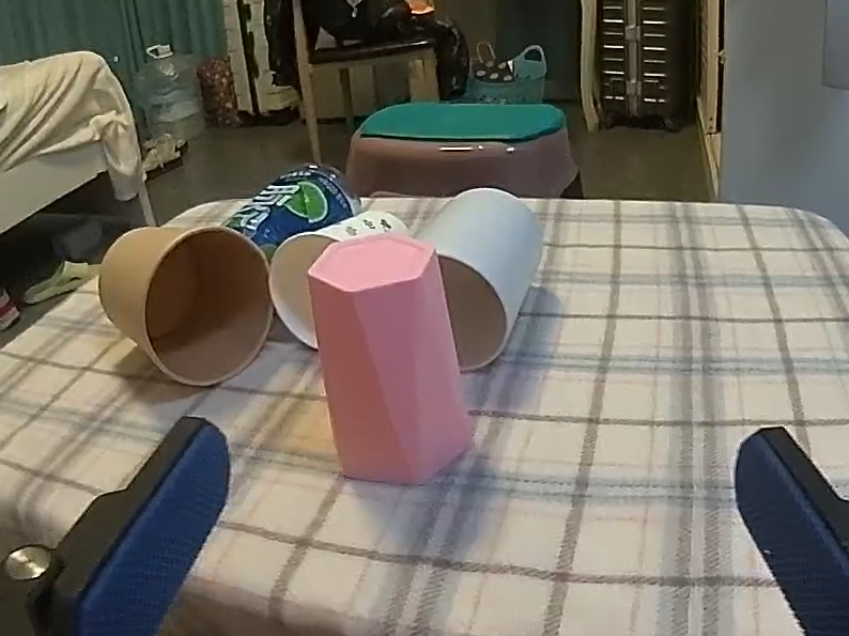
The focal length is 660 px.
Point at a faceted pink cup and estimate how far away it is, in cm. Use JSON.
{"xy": [381, 318], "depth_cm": 24.5}
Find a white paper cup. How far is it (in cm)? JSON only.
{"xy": [488, 241], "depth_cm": 34.3}
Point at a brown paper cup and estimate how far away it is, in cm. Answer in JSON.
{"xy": [191, 293], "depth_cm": 40.5}
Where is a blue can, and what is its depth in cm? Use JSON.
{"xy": [310, 197], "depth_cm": 43.0}
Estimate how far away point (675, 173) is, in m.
2.036
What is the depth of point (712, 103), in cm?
202.2
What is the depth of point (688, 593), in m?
0.206
